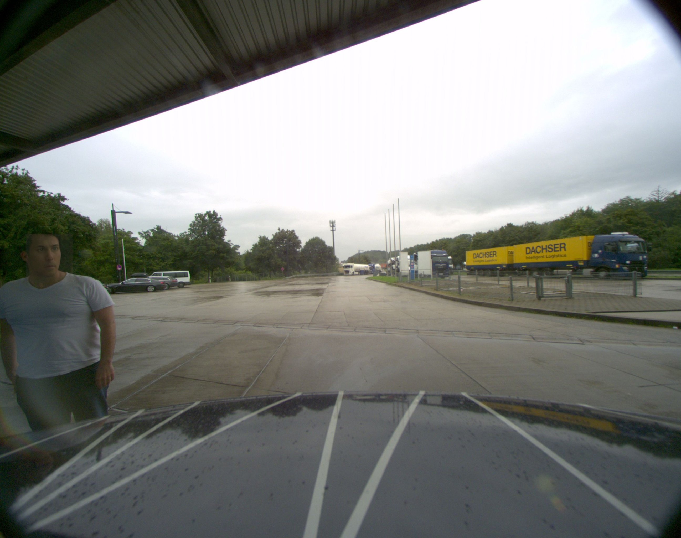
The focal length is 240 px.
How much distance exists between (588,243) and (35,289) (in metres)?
31.6

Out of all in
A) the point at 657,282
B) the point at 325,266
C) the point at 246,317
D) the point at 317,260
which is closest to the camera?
the point at 246,317

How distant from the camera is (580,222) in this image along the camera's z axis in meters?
37.1

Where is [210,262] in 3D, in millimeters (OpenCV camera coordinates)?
(-22929, -1611, 41683)

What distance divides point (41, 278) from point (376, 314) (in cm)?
802

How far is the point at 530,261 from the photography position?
2726 centimetres

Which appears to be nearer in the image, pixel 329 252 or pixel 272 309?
pixel 272 309

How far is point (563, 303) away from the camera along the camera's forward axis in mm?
8468

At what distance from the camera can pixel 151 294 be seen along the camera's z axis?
20166 millimetres

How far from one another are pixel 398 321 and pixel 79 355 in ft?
22.8

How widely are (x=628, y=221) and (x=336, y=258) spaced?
5394 cm

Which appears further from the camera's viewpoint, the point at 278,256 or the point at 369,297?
the point at 278,256

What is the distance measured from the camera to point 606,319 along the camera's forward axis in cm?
621

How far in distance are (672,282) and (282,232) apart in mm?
59003

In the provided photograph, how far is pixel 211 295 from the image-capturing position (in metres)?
18.1

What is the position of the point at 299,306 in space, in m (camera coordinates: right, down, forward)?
(-1.91, 1.59, 10.83)

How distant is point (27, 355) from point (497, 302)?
11406 millimetres

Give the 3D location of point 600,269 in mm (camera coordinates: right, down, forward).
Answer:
(22964, -183, 21201)

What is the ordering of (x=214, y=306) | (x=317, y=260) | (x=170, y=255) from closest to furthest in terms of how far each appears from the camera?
(x=214, y=306)
(x=170, y=255)
(x=317, y=260)

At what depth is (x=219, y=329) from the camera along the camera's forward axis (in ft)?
23.5

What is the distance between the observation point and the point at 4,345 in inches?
54.9

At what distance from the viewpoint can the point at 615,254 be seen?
19654mm
